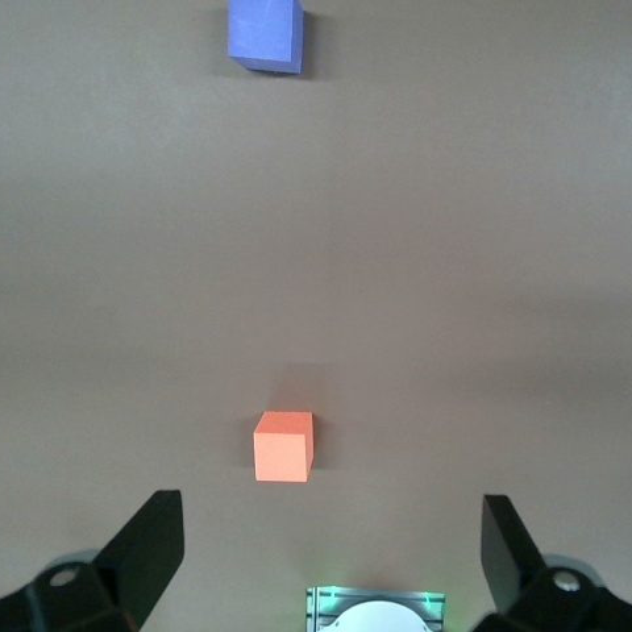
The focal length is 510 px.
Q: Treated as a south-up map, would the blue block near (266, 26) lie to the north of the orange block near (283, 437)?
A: no
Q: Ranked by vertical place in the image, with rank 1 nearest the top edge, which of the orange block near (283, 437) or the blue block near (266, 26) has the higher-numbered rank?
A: the orange block
